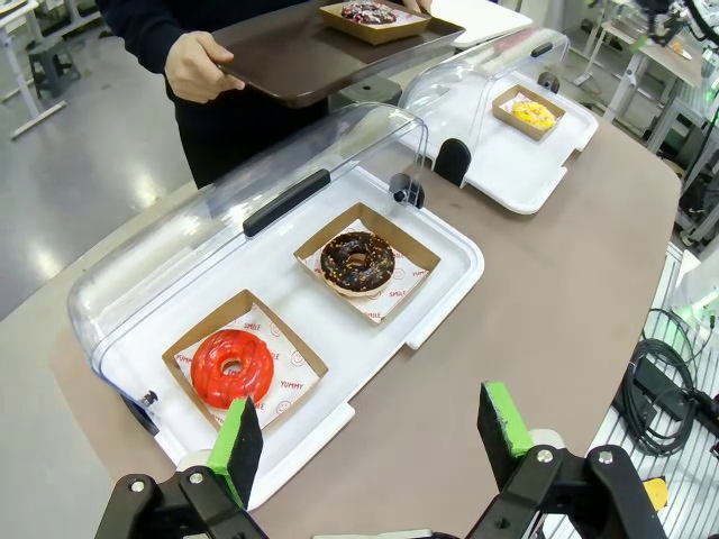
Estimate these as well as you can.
I'd like to know which is nearer the camera: the paper at [293, 378] or the cardboard box at [533, 131].
[A] the cardboard box [B] the paper
Answer: B
I'd like to know which is nearer the camera: the chocolate donut at [357, 258] or the red-glazed donut at [218, 387].
[A] the red-glazed donut [B] the chocolate donut
Answer: A
How wide is the chocolate donut at [357, 258], so I know how far to open the claw?
[A] 3.6 inches [B] 26.4 inches [C] 13.6 inches [D] 7.0 inches
Answer: A
